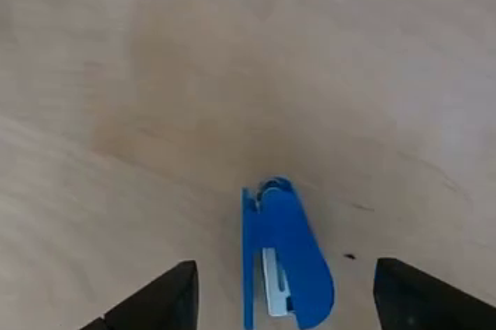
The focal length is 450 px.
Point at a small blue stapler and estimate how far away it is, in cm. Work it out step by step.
Location: (281, 256)
Endpoints: (288, 181), (288, 315)
Span in pixels = 315 - 181 = 134 px
Actual span ≈ 3.6 cm
Depth = focal length * actual span / span in pixels = 450 * 3.6 / 134 = 12.1 cm
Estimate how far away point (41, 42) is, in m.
0.113
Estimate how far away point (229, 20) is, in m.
0.113
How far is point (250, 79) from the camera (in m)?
0.117
